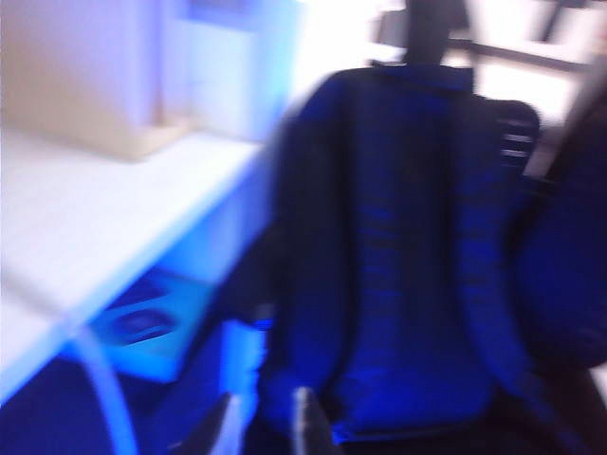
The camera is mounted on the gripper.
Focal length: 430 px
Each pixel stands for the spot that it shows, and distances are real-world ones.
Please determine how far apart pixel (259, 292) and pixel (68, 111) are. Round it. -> Close to 30 cm.
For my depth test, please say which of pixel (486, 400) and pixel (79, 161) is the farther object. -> Pixel (486, 400) sits farther back.
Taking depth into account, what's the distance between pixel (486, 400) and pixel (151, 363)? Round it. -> approx 45 cm
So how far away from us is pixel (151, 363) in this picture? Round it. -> About 60 cm.
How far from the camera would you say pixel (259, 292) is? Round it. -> 46 cm, roughly.
